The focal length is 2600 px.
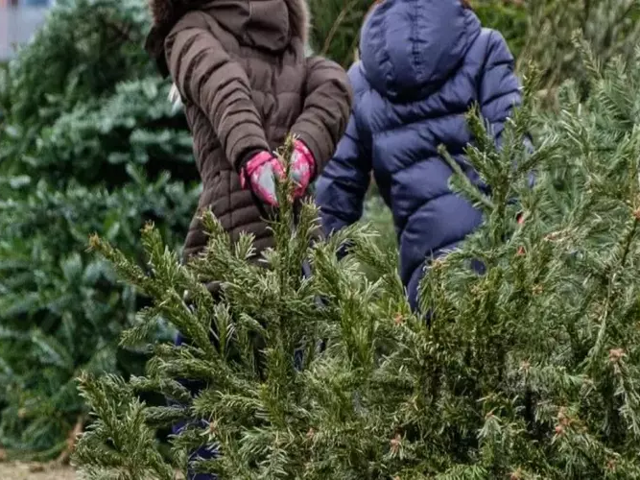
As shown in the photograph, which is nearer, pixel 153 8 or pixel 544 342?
pixel 544 342

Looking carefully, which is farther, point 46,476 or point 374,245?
point 46,476

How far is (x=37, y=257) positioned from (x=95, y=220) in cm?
29

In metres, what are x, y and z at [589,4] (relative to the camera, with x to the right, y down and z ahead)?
(1.13, -0.99, 10.86)

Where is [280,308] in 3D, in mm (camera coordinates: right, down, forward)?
(-63, 111, 4185)

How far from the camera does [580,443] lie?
352cm

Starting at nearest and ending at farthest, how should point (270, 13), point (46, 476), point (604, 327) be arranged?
1. point (604, 327)
2. point (270, 13)
3. point (46, 476)

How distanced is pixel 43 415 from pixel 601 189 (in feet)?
21.7

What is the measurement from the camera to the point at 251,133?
20.7 ft

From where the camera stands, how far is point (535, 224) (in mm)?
4326

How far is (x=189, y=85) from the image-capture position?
6665 mm

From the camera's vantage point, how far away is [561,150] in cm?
503

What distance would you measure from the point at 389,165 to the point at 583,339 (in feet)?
13.6

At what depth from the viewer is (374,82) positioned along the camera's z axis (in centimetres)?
811

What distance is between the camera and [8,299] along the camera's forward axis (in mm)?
10864

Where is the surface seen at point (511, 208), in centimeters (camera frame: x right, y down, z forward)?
(34, -6, 459)

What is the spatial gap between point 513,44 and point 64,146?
7.01ft

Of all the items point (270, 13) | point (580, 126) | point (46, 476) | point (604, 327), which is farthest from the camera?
point (46, 476)

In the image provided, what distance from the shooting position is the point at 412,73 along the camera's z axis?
26.0 ft

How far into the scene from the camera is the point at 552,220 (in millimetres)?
5376

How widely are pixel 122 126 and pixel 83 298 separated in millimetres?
780

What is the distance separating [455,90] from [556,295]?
13.1 ft

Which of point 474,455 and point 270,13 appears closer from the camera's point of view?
point 474,455
